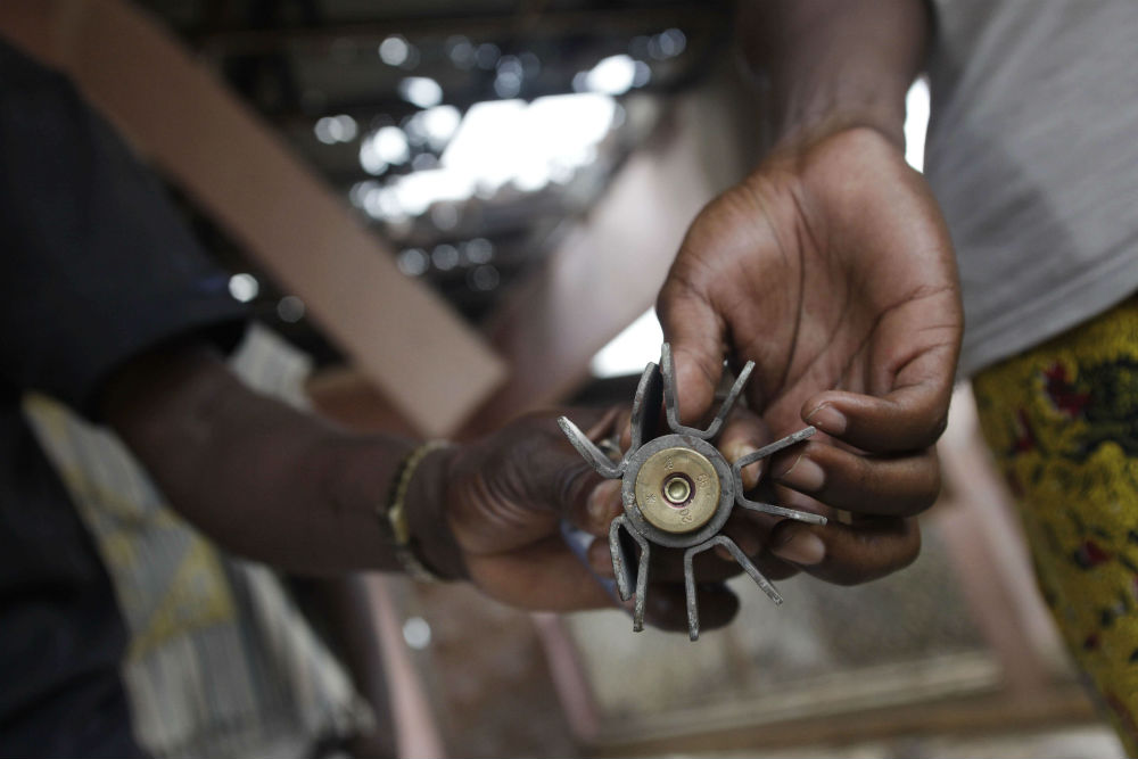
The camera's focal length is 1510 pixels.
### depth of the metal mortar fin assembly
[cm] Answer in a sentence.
It's roughly 40 cm from the lens.

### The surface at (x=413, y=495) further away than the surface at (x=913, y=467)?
Yes.

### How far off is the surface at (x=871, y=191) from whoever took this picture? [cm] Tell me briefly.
Looks like 45 cm.

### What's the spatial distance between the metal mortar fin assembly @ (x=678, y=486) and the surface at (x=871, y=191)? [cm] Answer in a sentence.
I get 11 cm.

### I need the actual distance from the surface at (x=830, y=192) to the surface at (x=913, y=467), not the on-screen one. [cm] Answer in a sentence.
The distance is about 9 cm.

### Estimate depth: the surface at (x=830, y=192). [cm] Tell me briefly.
Approximately 45 cm.

